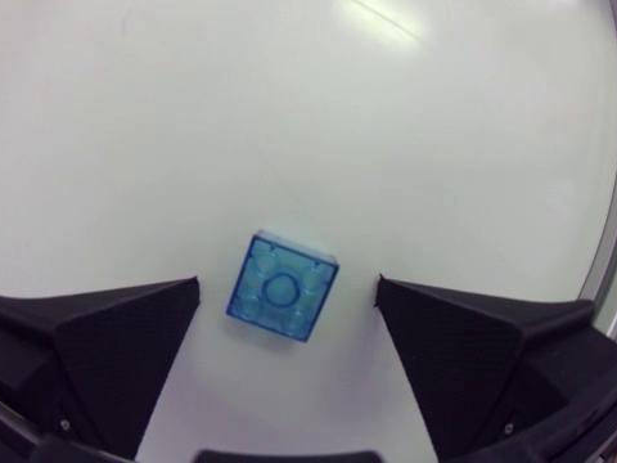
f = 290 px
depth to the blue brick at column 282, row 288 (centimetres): 10
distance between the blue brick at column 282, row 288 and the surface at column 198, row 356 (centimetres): 6
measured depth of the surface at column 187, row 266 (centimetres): 11
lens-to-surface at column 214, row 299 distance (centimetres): 12
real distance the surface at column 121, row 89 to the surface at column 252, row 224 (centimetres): 9
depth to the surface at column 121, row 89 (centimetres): 11
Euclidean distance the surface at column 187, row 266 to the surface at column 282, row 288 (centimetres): 4
